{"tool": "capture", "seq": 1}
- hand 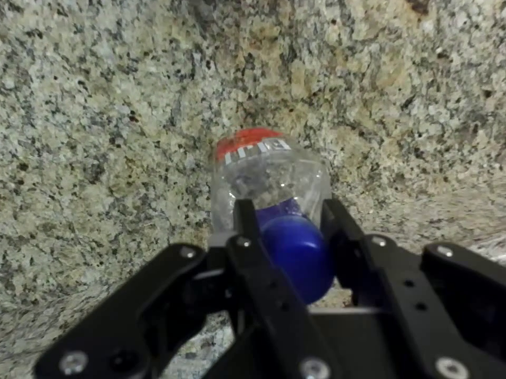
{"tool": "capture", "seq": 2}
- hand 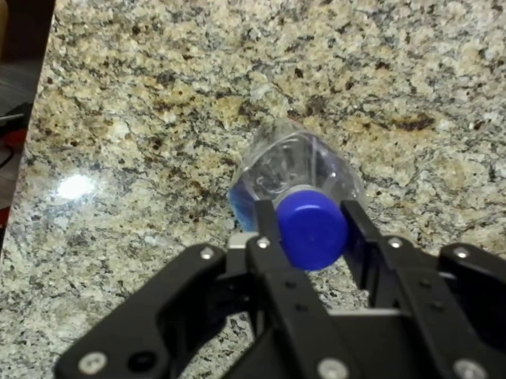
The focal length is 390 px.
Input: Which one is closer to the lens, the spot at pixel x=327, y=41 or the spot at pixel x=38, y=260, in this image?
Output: It looks like the spot at pixel x=327, y=41 is nearer.
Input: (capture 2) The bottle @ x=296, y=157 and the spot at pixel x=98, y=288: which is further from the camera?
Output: It's the spot at pixel x=98, y=288.
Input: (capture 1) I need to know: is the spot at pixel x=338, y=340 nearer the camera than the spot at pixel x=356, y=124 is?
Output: yes
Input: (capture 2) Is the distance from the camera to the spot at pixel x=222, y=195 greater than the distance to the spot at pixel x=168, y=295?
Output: yes
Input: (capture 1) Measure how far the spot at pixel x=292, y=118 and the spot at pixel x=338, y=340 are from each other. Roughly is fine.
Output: I'd say 10 inches.
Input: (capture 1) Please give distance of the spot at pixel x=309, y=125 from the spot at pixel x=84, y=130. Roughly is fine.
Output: approx 8 inches
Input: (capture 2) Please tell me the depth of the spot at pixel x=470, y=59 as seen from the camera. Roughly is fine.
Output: The depth is 12 inches.
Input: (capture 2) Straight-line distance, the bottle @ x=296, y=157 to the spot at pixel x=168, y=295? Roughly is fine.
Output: It comes to 5 inches.
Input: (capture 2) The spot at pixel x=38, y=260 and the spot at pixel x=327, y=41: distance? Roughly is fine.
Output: Estimated: 13 inches.
